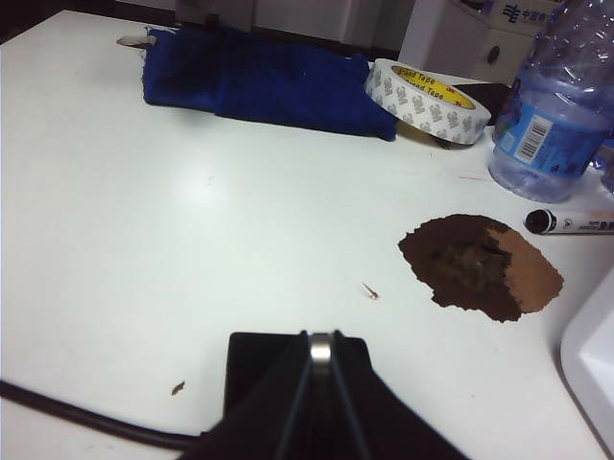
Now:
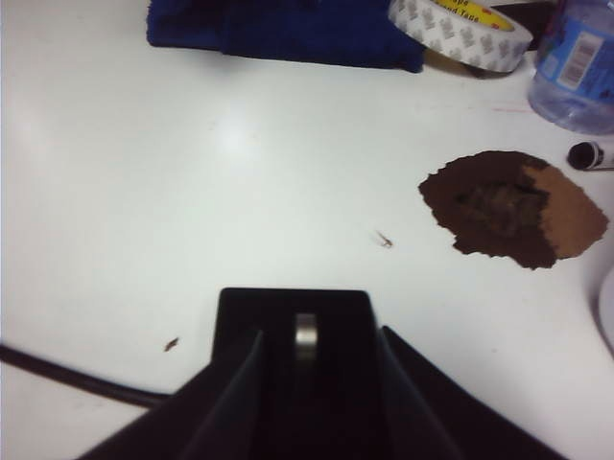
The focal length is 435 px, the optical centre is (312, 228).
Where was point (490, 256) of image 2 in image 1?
[464, 309]
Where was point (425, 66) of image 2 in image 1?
[397, 136]
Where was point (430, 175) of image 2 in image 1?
[407, 234]
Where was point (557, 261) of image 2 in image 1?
[522, 315]
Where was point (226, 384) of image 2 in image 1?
on the gripper
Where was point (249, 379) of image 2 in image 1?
on the gripper
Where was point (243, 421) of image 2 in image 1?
on the gripper
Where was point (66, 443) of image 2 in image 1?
out of view
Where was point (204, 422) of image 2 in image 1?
on the gripper
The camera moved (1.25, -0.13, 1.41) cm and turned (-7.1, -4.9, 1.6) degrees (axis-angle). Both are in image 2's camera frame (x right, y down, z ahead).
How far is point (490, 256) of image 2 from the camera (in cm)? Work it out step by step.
Same point in image 1: (464, 309)
Lens distortion: small
Corrected for the turn = (464, 309) rotated by (7.1, 4.9, -1.6) degrees = (506, 251)
Disparity in x = 506 - 490 = 16 px
Pixels from centre = 506 - 312 = 194 px
Depth = (focal length * move right - pixels from centre * move ahead) / disparity = (435 * 1.25 - 194 * 1.41) / 16 = (543.75 - 273.54) / 16 = 270.21 / 16 = 16.9 cm
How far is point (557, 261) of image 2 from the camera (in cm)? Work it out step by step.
Same point in image 1: (522, 315)
Lens distortion: small
Corrected for the turn = (522, 315) rotated by (7.1, 4.9, -1.6) degrees = (568, 256)
Disparity in x = 568 - 557 = 11 px
Pixels from centre = 568 - 312 = 256 px
Depth = (focal length * move right - pixels from centre * move ahead) / disparity = (435 * 1.25 - 256 * 1.41) / 11 = (543.75 - 360.96) / 11 = 182.79 / 11 = 16.6 cm
